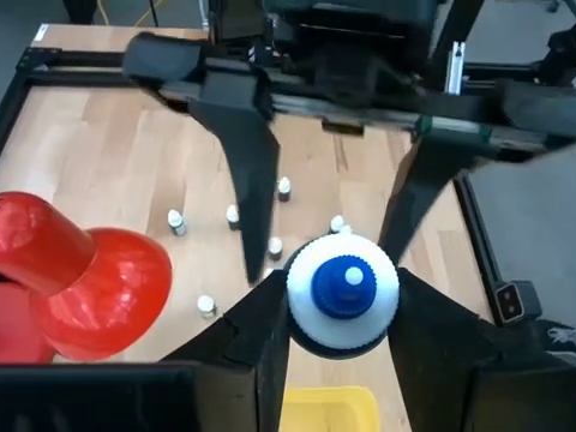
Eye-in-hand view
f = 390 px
Query: Of point (x=324, y=403) and point (x=15, y=108), which sits deeper in the scene?
Result: point (x=15, y=108)
Query: Of point (x=72, y=262) and point (x=156, y=169), which sits deeper in the scene?
Result: point (x=156, y=169)
Query: Of point (x=378, y=91) and point (x=103, y=161), which sits deeper in the scene?
Result: point (x=103, y=161)
Query: Depth reading at point (x=463, y=379), in metres? Just the number.
Result: 0.060
